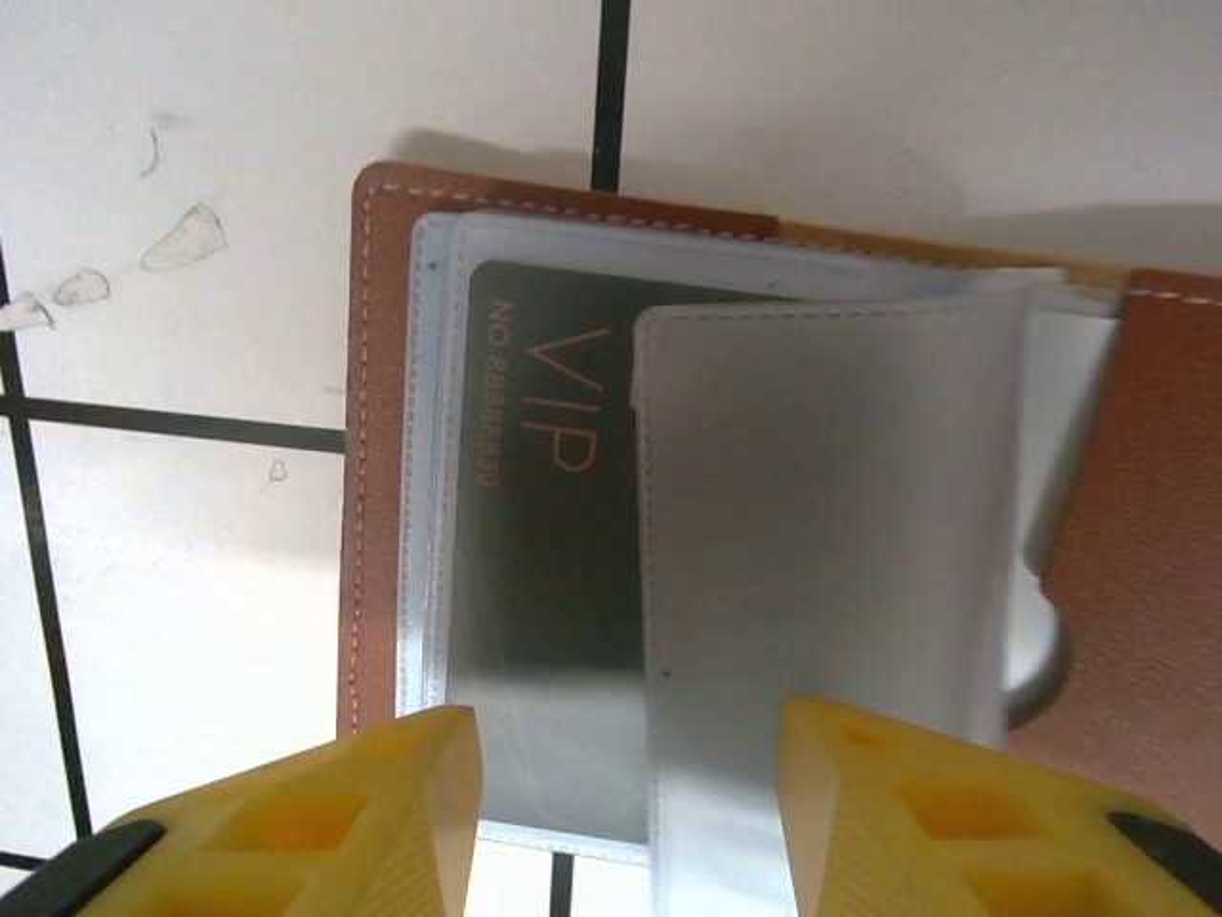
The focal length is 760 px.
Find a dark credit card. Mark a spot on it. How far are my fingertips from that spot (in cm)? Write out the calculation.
Where the fingertips would meet: at (627, 745), depth ≈ 9.3 cm
Dark credit card: at (545, 600), depth ≈ 10.6 cm
Forward = object depth - fingertip depth = 10.6 - 9.3 = 1.3 cm
Right of the fingertips ≈ -1.1 cm
Down from the fingertips ≈ -1.6 cm
Straight-line distance = √(forward² + right² + down²) = √(1.3² + (-1.1)² + (-1.6)²) = 2.3 cm
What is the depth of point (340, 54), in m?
0.105
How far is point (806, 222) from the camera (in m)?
0.102
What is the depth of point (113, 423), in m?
0.127
